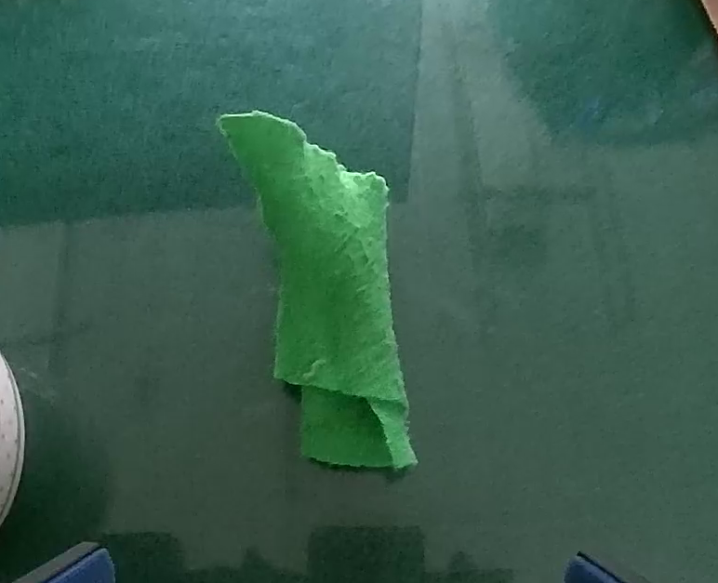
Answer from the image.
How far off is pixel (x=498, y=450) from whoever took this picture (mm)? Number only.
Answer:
249
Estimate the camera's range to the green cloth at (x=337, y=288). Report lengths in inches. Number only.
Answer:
9.4
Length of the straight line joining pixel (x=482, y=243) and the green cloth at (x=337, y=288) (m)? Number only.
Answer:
0.073
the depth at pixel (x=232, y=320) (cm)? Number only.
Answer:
26.8
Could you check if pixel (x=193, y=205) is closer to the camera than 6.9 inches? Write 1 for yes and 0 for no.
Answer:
0
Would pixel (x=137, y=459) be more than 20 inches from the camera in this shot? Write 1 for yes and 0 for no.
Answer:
0
